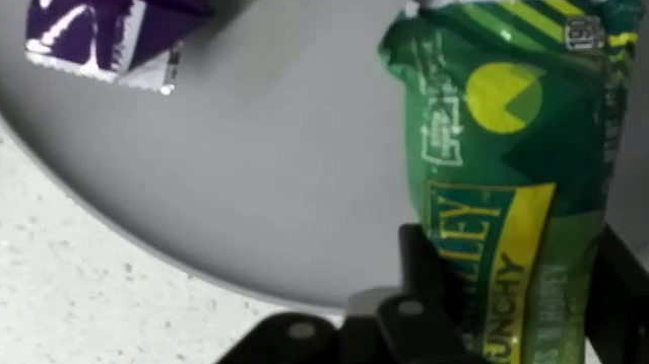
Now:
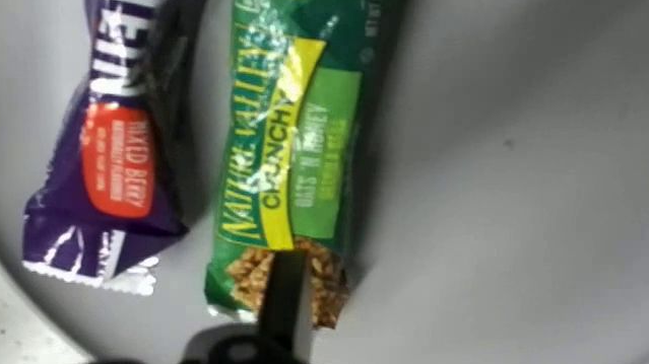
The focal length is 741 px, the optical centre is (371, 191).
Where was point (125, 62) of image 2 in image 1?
out of view
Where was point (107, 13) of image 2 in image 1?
out of view
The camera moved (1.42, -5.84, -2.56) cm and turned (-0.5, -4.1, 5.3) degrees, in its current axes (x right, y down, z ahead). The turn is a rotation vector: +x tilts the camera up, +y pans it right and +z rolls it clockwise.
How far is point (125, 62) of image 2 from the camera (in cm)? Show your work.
In image 1: out of view, so can't triangulate
Depth ≈ 19.0 cm
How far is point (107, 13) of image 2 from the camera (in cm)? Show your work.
In image 1: out of view, so can't triangulate
Depth ≈ 18.6 cm
